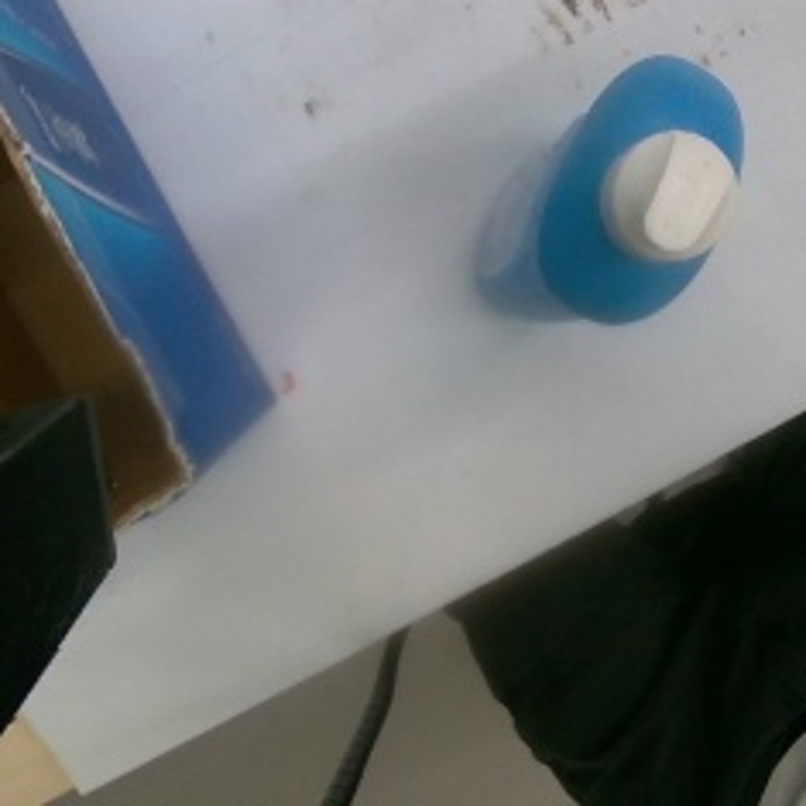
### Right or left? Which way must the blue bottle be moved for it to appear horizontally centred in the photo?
left

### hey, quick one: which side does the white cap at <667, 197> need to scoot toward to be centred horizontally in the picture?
left

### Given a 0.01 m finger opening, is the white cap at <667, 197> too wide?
yes

